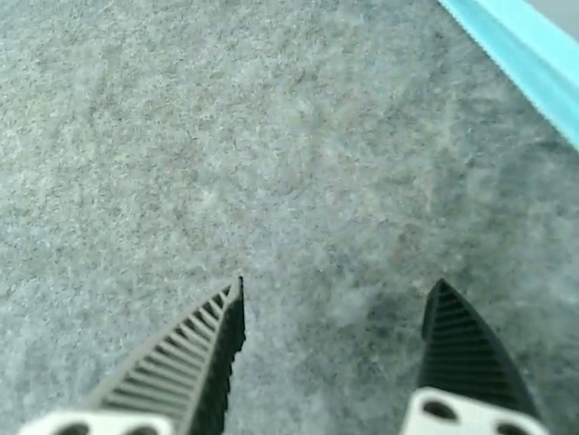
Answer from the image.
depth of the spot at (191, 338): 9.7 centimetres
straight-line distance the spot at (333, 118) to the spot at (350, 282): 6.7 centimetres
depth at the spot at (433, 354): 8.9 centimetres
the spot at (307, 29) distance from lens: 18.0 centimetres
